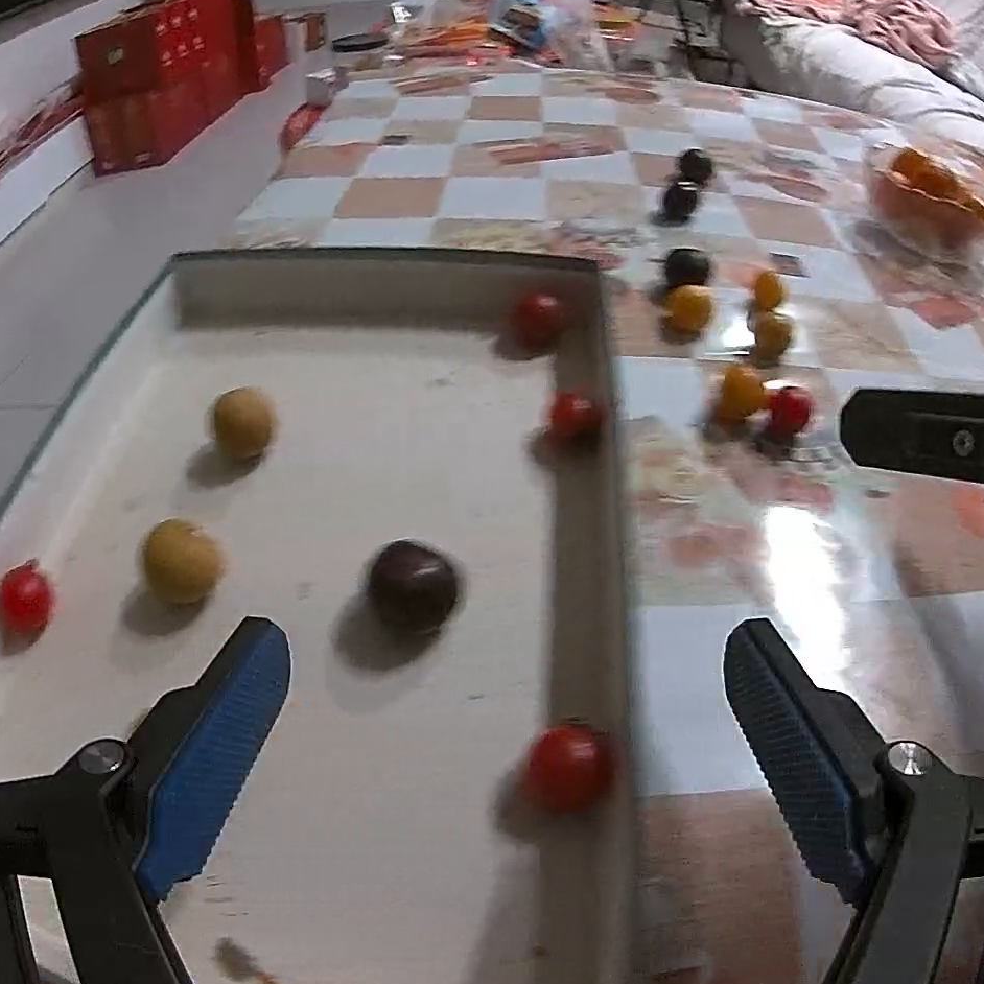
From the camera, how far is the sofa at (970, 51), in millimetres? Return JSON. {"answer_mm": 1330}
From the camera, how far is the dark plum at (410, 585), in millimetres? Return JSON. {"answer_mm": 171}
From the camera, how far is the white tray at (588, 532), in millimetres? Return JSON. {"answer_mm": 209}
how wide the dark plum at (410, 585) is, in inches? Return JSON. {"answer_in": 1.1}
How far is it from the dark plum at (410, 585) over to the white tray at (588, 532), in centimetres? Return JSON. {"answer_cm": 6.6}
